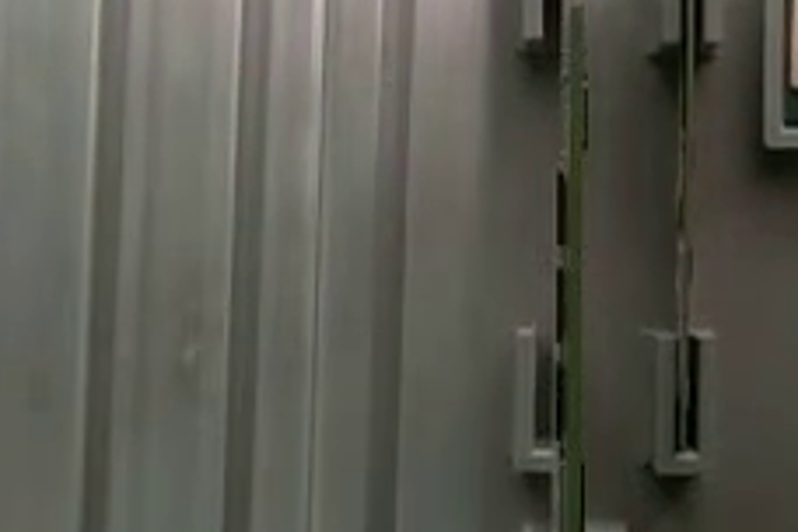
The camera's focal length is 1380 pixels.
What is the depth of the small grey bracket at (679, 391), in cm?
34.5
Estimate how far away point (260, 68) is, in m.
0.383
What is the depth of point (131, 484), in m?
0.377
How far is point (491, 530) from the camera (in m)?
0.372
